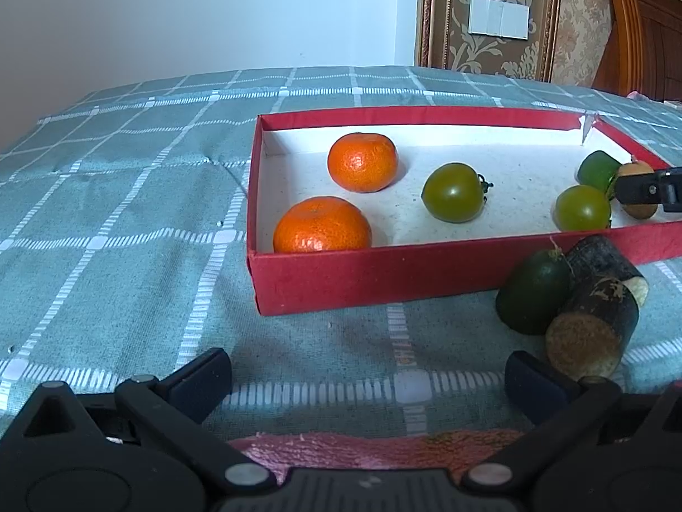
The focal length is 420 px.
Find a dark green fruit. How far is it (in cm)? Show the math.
Position in the image: (453, 194)
Endpoints: (430, 174), (479, 212)
Size in pixels = sqrt((479 - 430)**2 + (212 - 174)**2) = 62 px
Real size ~ 3.6 cm
Distance from the camera = focal length * real size / size in pixels = 420 * 3.6 / 62 = 24.4 cm
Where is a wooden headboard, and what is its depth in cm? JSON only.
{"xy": [663, 50], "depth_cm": 97.6}
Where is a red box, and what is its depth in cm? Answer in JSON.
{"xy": [419, 257], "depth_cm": 17.0}
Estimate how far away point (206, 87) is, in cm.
53.0
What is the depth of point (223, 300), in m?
0.186
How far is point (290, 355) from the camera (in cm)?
16.2
